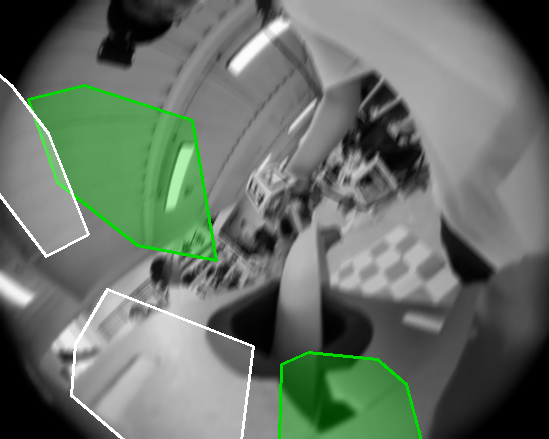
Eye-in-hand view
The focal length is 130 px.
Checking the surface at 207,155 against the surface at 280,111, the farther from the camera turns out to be the surface at 280,111.
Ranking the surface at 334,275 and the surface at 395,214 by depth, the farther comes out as the surface at 395,214.
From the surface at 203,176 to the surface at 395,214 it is 3.9 meters.
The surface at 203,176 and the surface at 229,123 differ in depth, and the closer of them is the surface at 229,123.
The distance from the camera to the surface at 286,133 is 4.2 meters.
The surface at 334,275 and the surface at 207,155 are 2.9 meters apart.
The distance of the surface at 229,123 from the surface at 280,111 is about 1.6 meters.
